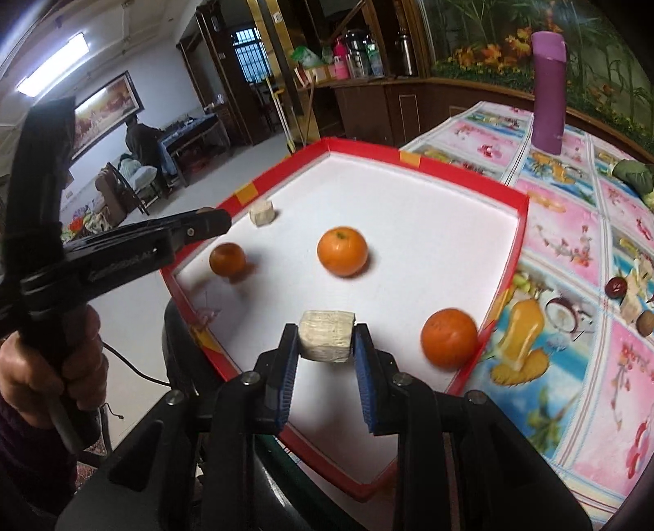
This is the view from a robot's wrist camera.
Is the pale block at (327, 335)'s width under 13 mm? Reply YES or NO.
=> NO
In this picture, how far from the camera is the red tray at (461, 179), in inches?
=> About 8.4 in
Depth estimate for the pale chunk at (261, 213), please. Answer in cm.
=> About 23.7 cm
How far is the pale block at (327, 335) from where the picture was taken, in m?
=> About 0.111 m
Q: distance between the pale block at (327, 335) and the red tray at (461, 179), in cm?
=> About 21.0 cm
